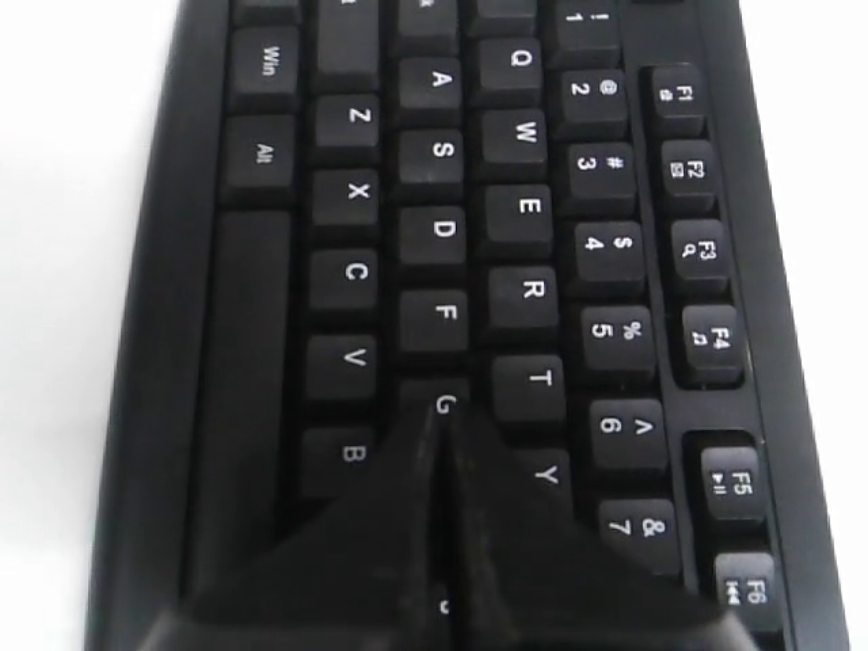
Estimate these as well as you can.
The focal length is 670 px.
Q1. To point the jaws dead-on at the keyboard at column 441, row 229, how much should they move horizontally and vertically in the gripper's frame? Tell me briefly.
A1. Go 0.001 metres to the right and 0.037 metres up.

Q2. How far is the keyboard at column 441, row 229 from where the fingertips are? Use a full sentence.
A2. The keyboard at column 441, row 229 lies roughly 0.055 metres from the fingertips.

